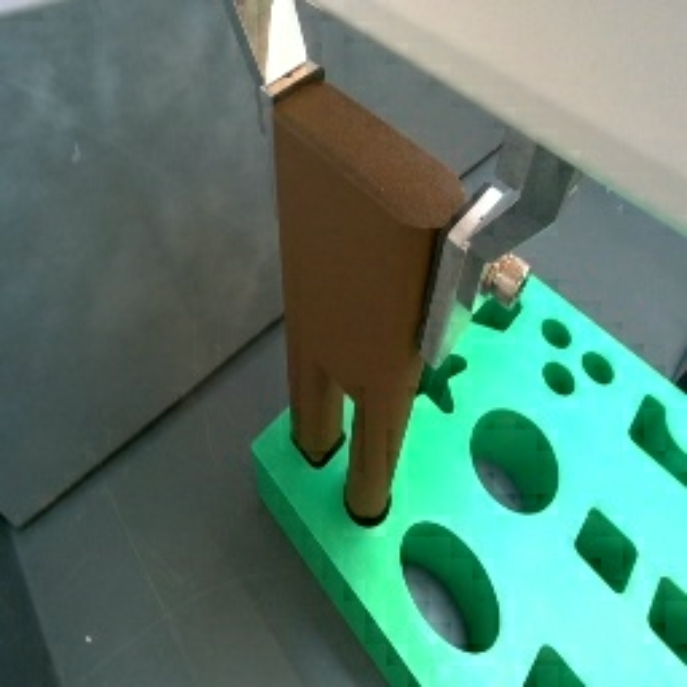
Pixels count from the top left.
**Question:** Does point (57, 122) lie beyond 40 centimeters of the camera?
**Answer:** No.

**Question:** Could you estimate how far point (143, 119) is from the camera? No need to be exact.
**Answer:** 29 centimeters.

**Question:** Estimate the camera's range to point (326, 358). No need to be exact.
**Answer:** 18 centimeters.

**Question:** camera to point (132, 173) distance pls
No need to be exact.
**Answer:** 29 centimeters.

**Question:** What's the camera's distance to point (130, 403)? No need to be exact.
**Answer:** 29 centimeters.

